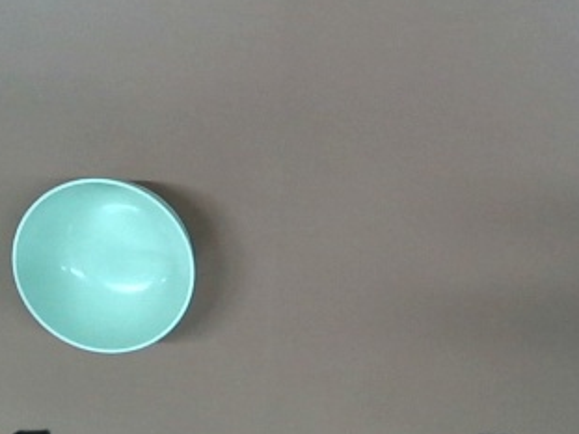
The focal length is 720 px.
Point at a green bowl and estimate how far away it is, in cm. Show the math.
Position in the image: (101, 250)
Edges: (13, 266), (194, 266)
Size in the image = 194 - 13 = 181 px
Physical size ≈ 13.3 cm
Distance from the camera = focal length × physical size / size in the image = 720 × 13.3 / 181 = 52.9 cm
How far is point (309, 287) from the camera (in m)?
0.578
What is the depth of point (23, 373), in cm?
60.6
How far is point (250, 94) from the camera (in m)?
0.544
